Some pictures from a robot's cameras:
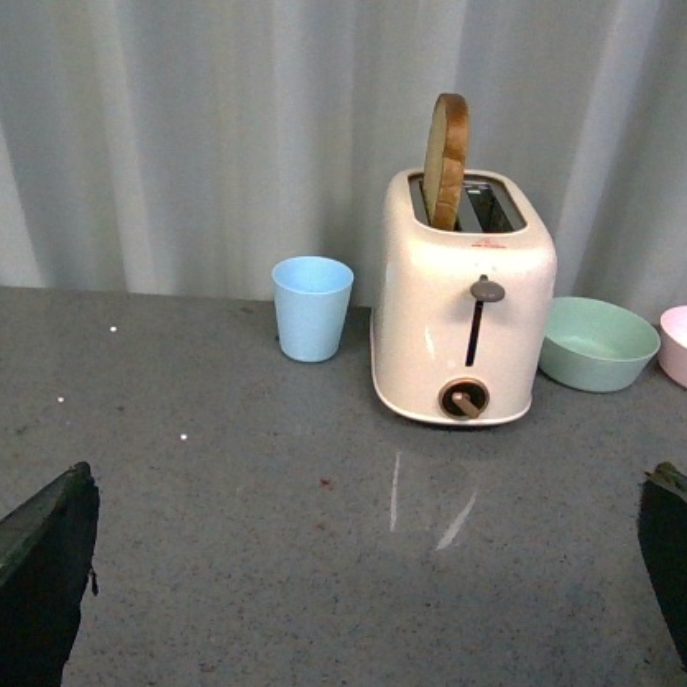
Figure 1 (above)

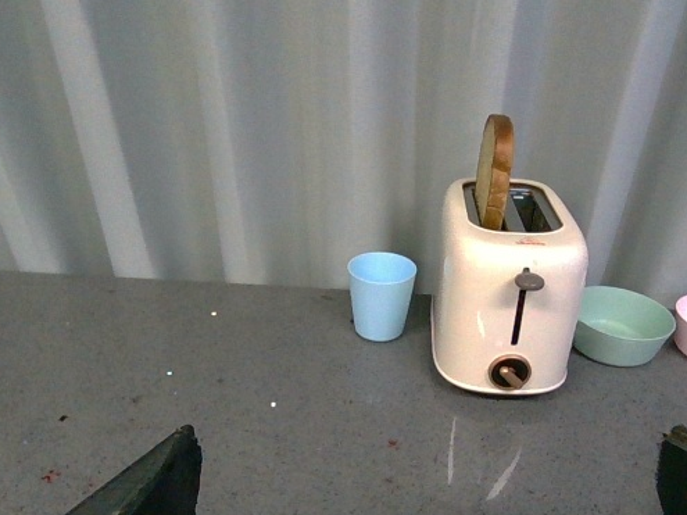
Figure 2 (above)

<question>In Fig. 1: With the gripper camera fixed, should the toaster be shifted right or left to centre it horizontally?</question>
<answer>left</answer>
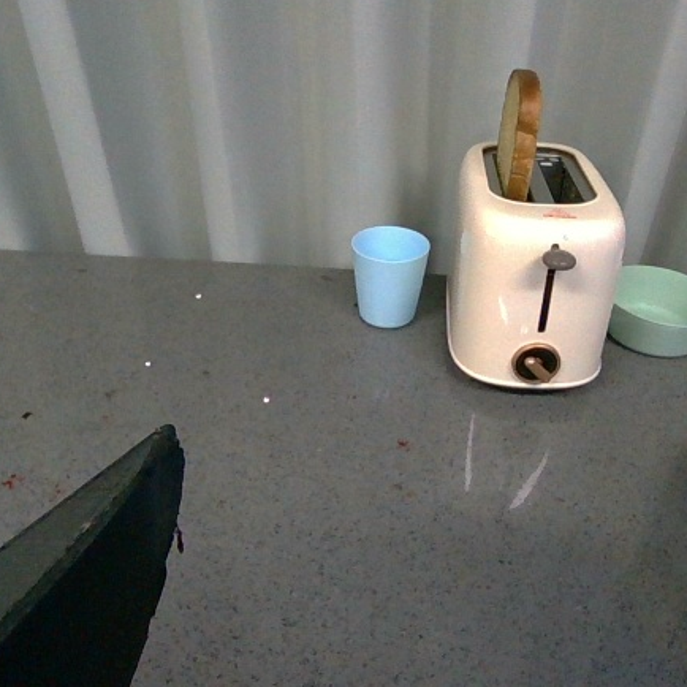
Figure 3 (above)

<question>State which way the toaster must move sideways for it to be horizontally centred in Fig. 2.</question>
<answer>left</answer>
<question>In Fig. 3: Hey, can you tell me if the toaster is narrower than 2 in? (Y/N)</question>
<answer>N</answer>
